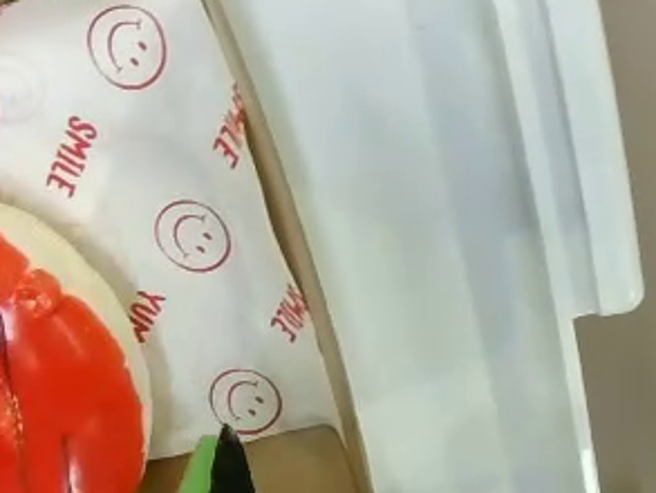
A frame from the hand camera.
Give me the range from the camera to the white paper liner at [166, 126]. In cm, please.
Depth: 17.1 cm.
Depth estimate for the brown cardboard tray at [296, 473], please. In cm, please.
That's 19.3 cm.
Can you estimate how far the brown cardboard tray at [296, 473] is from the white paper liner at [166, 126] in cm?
roughly 8.8 cm
